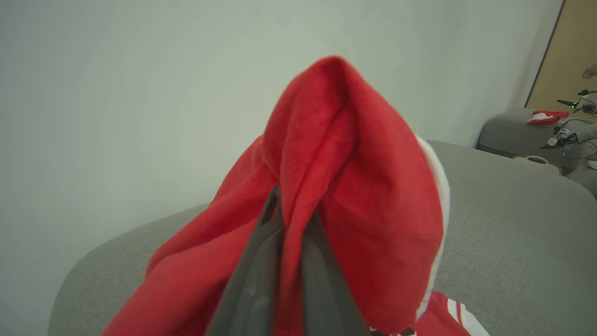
What is the distance between the grey seat seen at x=513, y=223 and the point at x=129, y=97, measured point to point? Use a full sentence.
Taking depth into account, the grey seat seen at x=513, y=223 and the point at x=129, y=97 are 60.0 centimetres apart.
How far is the grey seat seen at x=513, y=223 from me, looking through this camera? Use a full sentence.
Relative to the camera, the grey seat seen at x=513, y=223 sits at a depth of 34.1 centimetres.
Straight-line distance, the point at x=166, y=30 to the point at x=521, y=278? Use a full sentence.
The estimated distance from the point at x=521, y=278 to the point at x=166, y=30 is 55.1 centimetres.
In terms of depth, which comes first from the camera: the point at x=521, y=278 or the point at x=129, y=97? Use a full sentence.
From the camera's viewpoint, the closer of the point at x=521, y=278 and the point at x=129, y=97 is the point at x=521, y=278.
